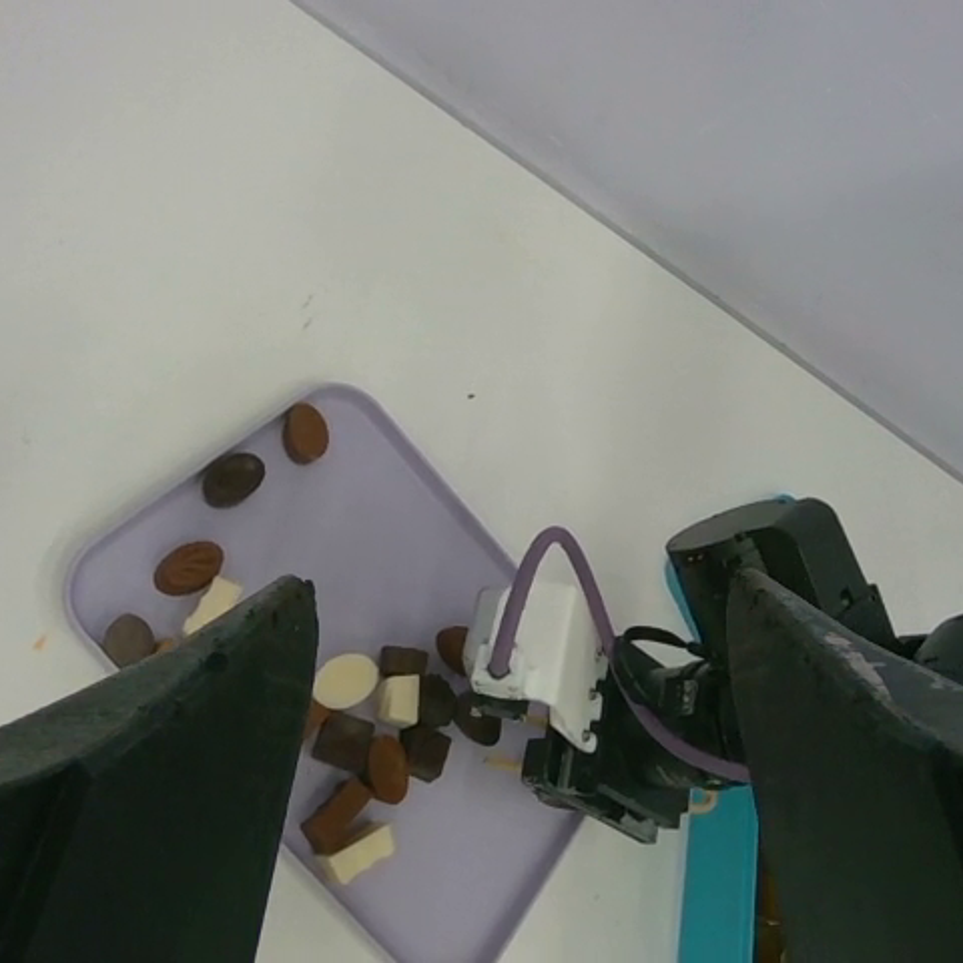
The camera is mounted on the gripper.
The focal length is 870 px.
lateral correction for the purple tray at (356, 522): left
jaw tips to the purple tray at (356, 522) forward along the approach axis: 0.23 m
